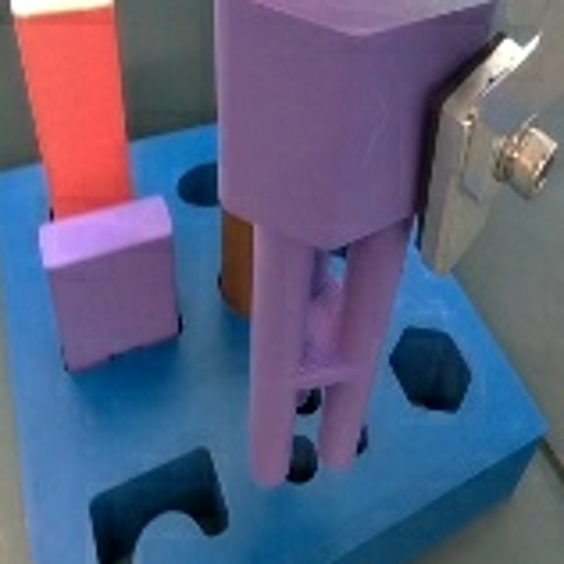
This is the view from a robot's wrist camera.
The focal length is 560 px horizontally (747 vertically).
Would point (501, 212) be farther from the viewpoint than point (305, 108)? yes
For point (162, 412) and point (258, 326), which is farther from the camera? point (162, 412)
Measure how far point (455, 269) and point (558, 287) are from each other. Use mm. 70 mm
Which is more close to camera, point (497, 487) or point (455, 269)? point (497, 487)
